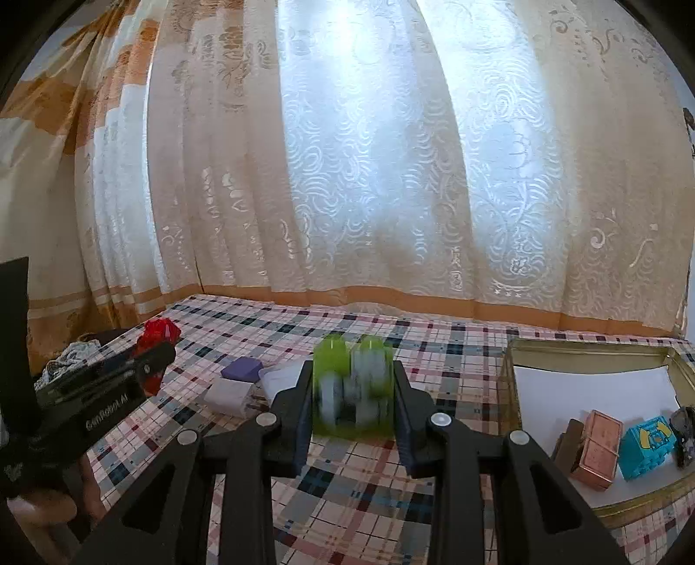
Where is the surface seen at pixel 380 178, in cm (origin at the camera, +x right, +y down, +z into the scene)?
(4.6, -18.5, 37.7)

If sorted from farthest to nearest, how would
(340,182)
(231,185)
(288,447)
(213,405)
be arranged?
(231,185) → (340,182) → (213,405) → (288,447)

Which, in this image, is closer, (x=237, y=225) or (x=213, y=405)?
(x=213, y=405)

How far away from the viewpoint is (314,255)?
437mm

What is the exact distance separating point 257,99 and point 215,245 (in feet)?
1.026

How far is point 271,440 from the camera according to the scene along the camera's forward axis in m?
0.071

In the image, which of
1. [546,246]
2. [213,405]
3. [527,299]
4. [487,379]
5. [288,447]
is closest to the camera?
[288,447]

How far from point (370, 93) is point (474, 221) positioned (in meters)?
0.254

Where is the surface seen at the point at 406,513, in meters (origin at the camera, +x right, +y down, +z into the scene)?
(0.039, 0.148, 0.138)

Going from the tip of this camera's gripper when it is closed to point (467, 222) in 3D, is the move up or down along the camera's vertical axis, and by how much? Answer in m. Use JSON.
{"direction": "up", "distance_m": 0.141}

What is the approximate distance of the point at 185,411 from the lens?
0.776 ft

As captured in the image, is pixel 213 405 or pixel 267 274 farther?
pixel 267 274

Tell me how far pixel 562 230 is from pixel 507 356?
0.208m

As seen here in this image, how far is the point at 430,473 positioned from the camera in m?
0.065

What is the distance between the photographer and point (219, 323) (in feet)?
1.463

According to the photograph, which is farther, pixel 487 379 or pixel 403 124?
pixel 403 124

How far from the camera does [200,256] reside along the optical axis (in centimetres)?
54.6

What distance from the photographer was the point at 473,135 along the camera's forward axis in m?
0.280

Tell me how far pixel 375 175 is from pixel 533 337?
343 mm

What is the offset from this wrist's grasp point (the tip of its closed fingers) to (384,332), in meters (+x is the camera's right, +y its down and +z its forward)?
(0.047, 0.011, 0.253)

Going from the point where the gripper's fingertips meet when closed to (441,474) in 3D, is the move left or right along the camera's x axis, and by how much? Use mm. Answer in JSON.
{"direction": "right", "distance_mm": 23}

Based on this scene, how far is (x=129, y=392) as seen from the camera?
0.100m

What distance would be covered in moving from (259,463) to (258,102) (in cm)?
48.6

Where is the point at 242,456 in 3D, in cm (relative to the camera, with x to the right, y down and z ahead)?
(-2.9, 4.2, 5.9)

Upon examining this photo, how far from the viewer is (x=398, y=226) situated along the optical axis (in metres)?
0.383

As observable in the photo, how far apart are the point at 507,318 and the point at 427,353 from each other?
0.155 m

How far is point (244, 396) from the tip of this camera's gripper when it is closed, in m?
0.161
